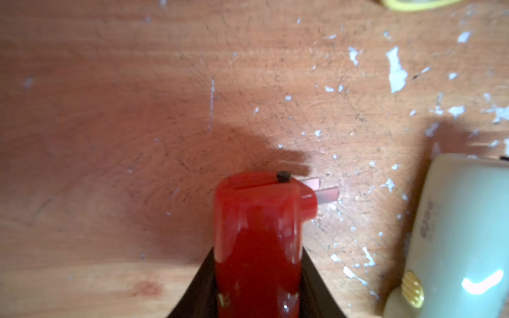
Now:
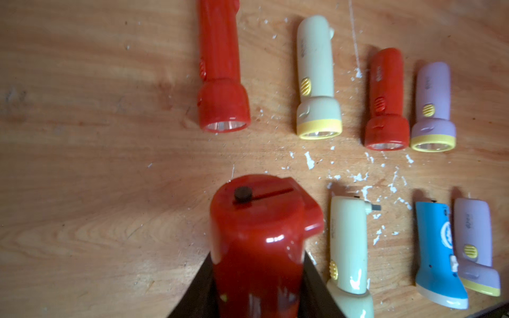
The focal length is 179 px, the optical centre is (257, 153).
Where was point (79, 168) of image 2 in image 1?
out of view
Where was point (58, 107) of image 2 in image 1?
out of view
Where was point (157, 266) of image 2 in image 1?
[94, 259]
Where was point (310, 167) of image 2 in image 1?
[395, 87]
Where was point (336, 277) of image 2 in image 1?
[418, 304]
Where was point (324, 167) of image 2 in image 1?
[431, 87]
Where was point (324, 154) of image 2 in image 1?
[438, 55]
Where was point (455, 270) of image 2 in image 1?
out of view
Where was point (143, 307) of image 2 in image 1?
[89, 307]
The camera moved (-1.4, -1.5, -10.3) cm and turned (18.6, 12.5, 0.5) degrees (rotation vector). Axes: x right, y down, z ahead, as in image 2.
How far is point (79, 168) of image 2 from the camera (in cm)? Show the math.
In image 1: out of view, so can't triangulate
Depth by eye: about 14.2 cm
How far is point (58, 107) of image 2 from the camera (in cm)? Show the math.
In image 1: out of view, so can't triangulate
Depth by eye: about 14.0 cm
